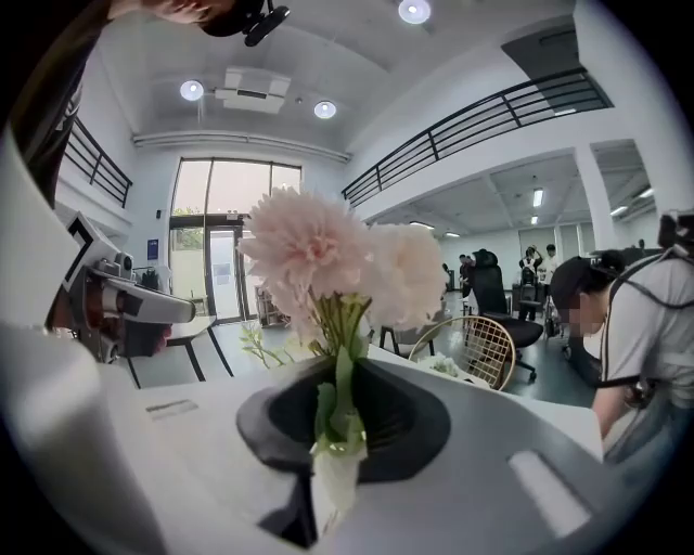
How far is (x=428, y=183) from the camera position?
257.5 cm

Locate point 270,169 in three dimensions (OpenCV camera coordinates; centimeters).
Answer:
(-233.9, -327.0, 415.9)

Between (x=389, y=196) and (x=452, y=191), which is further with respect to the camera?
(x=389, y=196)

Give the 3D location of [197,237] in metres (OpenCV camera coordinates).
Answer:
(-3.765, -0.998, 3.201)

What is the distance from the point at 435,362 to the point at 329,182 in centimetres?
556.8

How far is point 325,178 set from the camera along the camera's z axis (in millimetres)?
4837

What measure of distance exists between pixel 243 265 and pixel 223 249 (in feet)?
2.12

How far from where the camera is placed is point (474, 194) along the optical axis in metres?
2.75

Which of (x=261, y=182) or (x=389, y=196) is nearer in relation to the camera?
(x=389, y=196)

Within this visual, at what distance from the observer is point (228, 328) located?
10.578 ft

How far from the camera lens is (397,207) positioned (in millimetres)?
3467

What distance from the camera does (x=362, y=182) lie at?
170.04 inches

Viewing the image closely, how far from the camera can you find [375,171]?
3.85 m

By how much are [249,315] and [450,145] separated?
19.118ft

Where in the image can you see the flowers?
(326, 255)

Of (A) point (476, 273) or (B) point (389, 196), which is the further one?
(B) point (389, 196)

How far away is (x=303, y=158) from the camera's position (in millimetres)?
4395

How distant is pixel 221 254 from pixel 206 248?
0.41 metres
